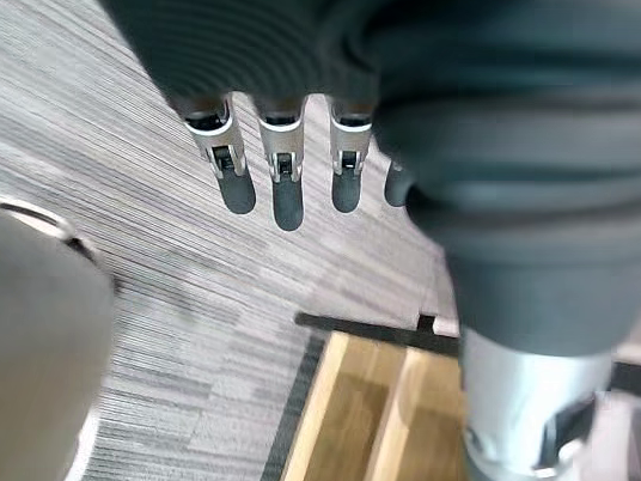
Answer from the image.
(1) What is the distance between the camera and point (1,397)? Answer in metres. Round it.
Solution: 0.13 metres.
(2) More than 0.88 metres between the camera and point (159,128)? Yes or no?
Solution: No.
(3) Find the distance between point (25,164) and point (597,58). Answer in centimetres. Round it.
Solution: 60 centimetres.
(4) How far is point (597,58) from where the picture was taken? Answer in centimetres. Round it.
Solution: 4 centimetres.
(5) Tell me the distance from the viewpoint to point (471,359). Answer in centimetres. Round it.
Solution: 7 centimetres.
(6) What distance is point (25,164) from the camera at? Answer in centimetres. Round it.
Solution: 47 centimetres.
